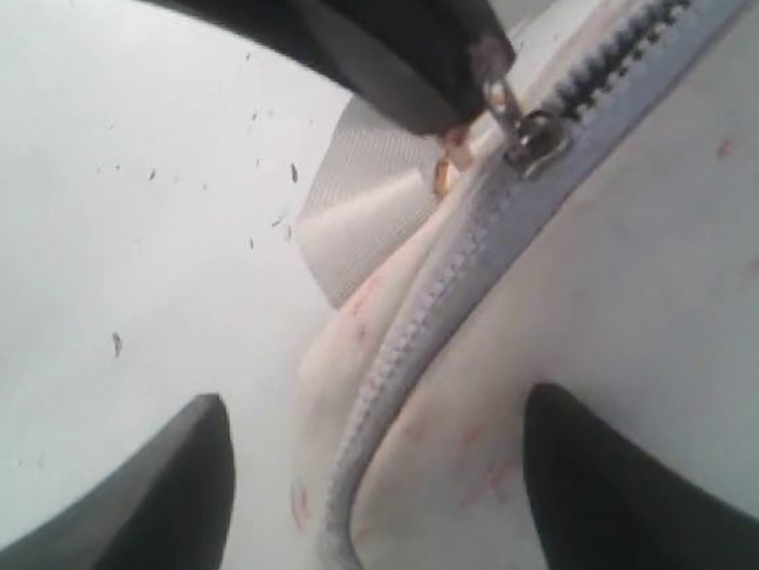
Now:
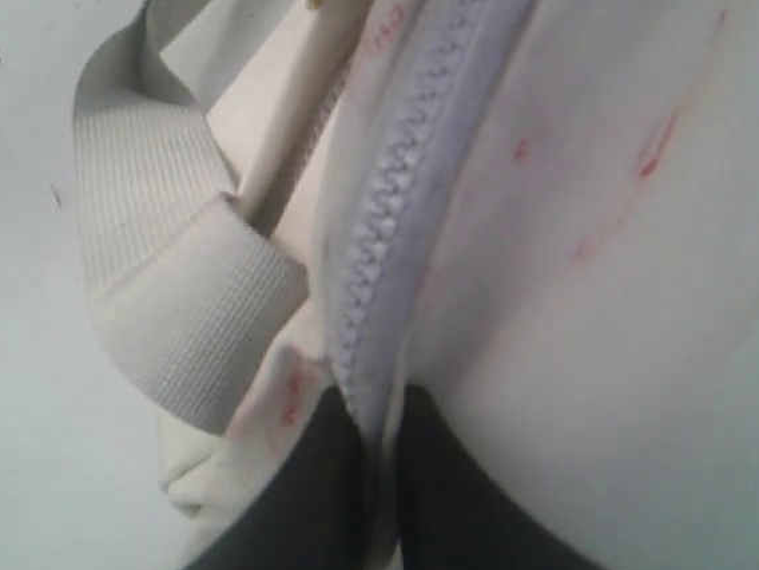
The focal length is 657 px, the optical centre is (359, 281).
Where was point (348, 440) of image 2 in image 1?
on the gripper
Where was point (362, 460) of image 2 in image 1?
on the gripper
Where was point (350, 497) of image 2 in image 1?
on the gripper
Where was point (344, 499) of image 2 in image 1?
on the gripper
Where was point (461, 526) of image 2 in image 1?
on the gripper
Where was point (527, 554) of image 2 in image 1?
on the gripper
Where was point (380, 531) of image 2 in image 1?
on the gripper
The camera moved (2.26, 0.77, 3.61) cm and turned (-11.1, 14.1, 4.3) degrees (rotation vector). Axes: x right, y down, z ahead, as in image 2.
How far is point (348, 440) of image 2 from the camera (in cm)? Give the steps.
Match in image 1: it moves with the camera, so can't triangulate
Estimated depth ≈ 9.7 cm
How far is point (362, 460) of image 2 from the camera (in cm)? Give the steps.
Match in image 1: it moves with the camera, so can't triangulate
Estimated depth ≈ 9.8 cm
